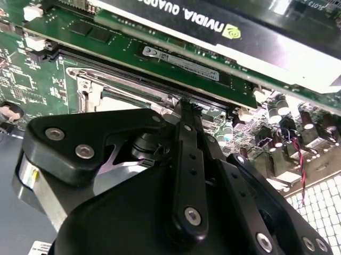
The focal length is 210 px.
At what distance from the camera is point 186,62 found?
0.128 m

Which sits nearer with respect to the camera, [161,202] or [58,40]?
[161,202]

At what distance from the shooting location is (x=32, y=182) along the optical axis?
0.246 ft

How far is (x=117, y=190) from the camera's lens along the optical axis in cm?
6.8

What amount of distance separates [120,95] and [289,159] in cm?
15.4

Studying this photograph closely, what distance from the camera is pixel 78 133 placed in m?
0.078

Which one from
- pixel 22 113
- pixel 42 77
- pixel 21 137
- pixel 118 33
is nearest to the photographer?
pixel 118 33

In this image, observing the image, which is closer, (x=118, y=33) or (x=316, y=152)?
(x=118, y=33)

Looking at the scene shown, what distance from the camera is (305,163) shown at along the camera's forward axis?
0.596 ft

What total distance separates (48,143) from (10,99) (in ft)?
0.599

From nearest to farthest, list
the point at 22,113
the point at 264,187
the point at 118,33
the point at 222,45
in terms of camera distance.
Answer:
the point at 222,45 → the point at 264,187 → the point at 118,33 → the point at 22,113

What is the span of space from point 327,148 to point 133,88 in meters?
0.161

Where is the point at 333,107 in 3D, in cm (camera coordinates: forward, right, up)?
(6.7, 5.2, 0.6)

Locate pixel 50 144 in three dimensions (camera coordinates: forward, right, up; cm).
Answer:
(6.8, -3.9, -0.6)

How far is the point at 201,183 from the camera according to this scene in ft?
0.255

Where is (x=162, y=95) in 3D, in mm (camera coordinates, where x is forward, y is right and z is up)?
(168, -6, 25)

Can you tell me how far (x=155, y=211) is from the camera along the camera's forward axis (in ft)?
0.220

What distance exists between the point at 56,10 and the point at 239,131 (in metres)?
0.162

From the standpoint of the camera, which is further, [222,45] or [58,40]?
[58,40]

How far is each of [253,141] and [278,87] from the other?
142 mm

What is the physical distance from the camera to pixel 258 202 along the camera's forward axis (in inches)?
3.88

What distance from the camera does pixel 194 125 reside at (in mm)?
133

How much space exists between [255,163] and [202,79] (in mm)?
128
